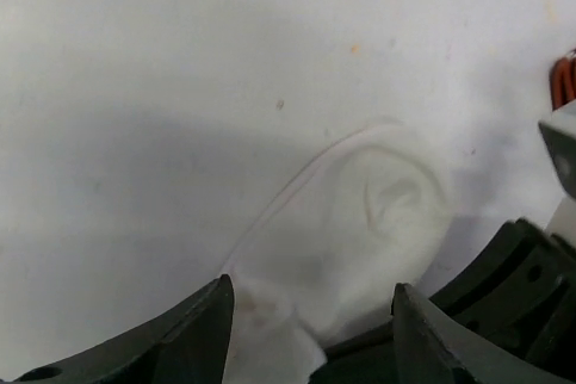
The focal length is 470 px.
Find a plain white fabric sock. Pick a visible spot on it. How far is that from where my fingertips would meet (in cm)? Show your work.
Where the fingertips would meet: pixel (312, 292), depth ≈ 14.9 cm
Plain white fabric sock: pixel (358, 227), depth ≈ 22.8 cm
Ahead = object depth − fingertip depth = 22.8 − 14.9 = 7.9 cm
Right of the fingertips ≈ 1.9 cm
Down from the fingertips ≈ -2.2 cm
Total distance = √(ahead² + right² + down²) = √(7.9² + 1.9² + (-2.2)²) = 8.4 cm
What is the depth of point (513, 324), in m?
0.175
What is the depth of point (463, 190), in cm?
26.4
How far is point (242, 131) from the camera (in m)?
0.184
